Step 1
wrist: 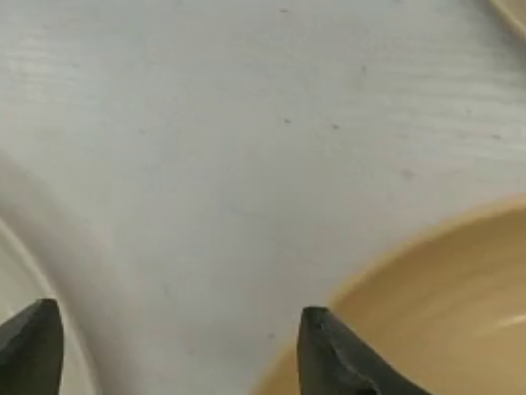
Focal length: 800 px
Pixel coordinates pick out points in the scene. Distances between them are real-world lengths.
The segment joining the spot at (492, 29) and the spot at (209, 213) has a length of 9.2 cm.
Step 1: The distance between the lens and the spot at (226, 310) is 23.4 cm.
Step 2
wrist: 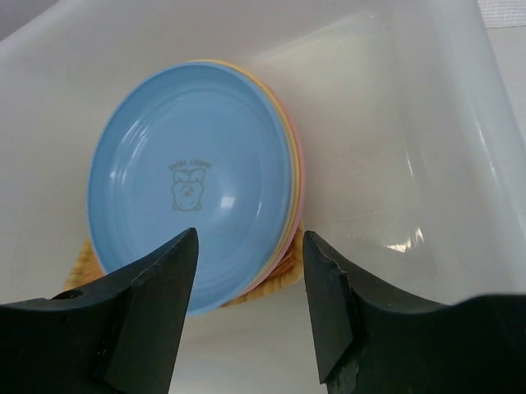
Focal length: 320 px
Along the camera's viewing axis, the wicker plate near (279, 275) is 23.8 cm out.
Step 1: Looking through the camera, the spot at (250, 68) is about 23.3 cm away.
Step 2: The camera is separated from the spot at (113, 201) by 29.7 cm.
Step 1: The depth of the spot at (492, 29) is 21.5 cm.
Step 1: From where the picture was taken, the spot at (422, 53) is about 22.0 cm away.
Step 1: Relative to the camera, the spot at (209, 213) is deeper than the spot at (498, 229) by 4.4 cm.
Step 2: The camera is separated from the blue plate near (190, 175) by 27.7 cm.
